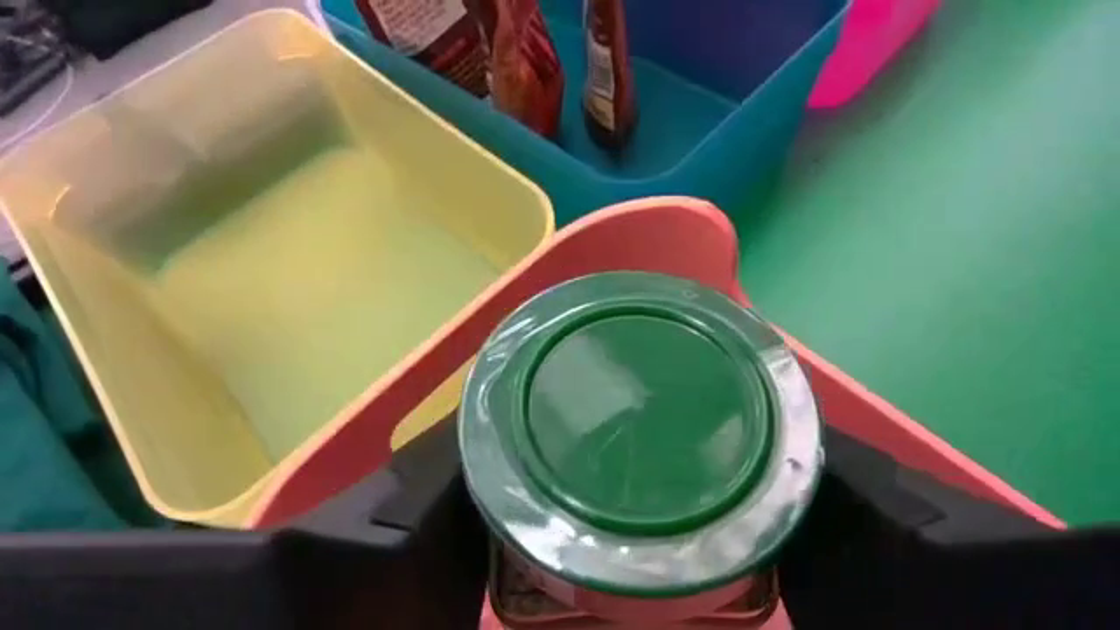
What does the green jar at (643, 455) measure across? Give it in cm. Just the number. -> 4.3
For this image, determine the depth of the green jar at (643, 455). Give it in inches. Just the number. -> 2.5
